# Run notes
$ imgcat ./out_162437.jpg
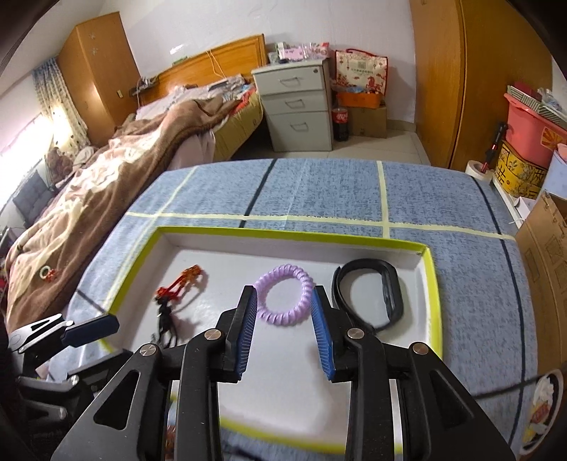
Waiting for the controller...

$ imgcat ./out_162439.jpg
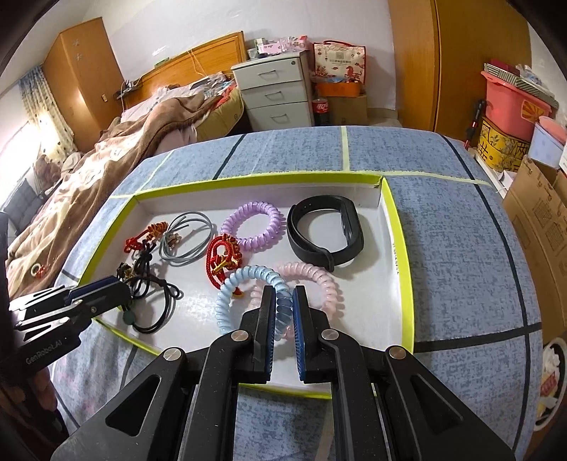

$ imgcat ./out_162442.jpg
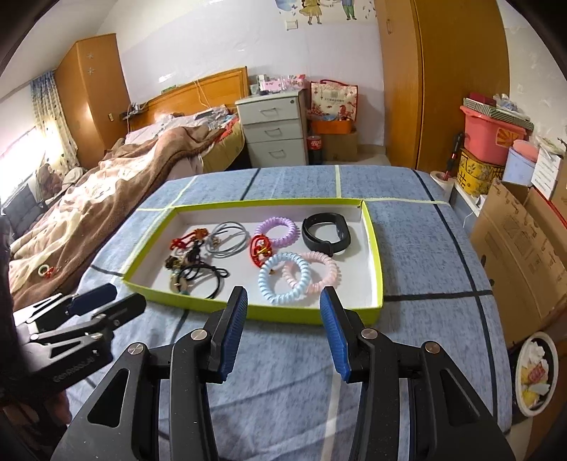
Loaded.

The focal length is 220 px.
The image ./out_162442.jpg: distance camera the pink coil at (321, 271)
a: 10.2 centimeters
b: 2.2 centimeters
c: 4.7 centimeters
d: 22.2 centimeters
d
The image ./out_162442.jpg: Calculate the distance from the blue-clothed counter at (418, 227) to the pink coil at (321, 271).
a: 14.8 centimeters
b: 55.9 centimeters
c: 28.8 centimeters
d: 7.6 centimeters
a
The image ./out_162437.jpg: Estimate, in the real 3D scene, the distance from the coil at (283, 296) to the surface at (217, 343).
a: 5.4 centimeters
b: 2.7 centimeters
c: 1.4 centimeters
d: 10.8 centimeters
d
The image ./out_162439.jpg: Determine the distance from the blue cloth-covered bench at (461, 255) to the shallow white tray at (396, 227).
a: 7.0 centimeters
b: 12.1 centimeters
a
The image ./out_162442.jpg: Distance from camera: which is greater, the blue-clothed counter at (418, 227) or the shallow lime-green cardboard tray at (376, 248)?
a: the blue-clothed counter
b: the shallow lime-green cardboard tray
a
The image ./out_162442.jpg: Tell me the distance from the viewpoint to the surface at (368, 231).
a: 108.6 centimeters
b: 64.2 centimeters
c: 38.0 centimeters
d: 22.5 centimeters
d
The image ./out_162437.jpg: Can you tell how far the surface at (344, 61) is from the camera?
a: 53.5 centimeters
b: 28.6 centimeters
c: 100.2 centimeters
c
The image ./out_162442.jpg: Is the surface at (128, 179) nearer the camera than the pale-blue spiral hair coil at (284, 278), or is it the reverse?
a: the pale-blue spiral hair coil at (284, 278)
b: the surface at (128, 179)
a
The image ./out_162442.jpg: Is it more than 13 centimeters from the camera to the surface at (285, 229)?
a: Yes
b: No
a
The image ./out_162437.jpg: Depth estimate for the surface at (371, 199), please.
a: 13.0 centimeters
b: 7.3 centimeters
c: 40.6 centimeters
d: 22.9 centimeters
d
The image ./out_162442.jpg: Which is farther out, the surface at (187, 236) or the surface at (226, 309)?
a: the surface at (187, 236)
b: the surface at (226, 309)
a
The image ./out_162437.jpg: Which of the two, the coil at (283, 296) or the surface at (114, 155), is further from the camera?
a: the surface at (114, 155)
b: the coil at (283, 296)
a
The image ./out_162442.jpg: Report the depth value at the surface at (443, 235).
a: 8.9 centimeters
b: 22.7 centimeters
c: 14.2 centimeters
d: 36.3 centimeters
b
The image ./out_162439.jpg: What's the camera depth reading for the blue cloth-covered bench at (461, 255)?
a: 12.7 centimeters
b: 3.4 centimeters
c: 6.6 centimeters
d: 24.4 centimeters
a
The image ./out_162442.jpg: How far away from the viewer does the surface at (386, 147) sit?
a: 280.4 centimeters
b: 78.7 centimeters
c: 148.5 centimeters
c
